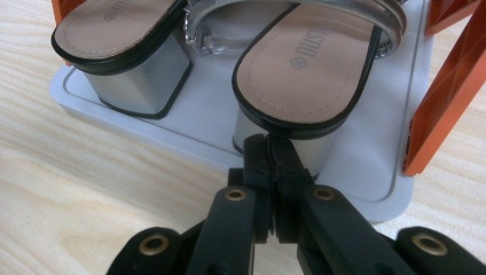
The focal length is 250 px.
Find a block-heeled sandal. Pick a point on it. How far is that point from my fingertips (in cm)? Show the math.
Where the fingertips would meet: at (262, 152), depth ≈ 11.2 cm
Block-heeled sandal: at (114, 38), depth ≈ 12.7 cm
Ahead = object depth − fingertip depth = 12.7 − 11.2 = 1.5 cm
Right of the fingertips ≈ -7.5 cm
Down from the fingertips ≈ -5.7 cm
Total distance = √(ahead² + right² + down²) = √(1.5² + (-7.5)² + (-5.7)²) = 9.5 cm
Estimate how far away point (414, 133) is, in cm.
13.4
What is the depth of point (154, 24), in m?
0.133
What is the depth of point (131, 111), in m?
0.158
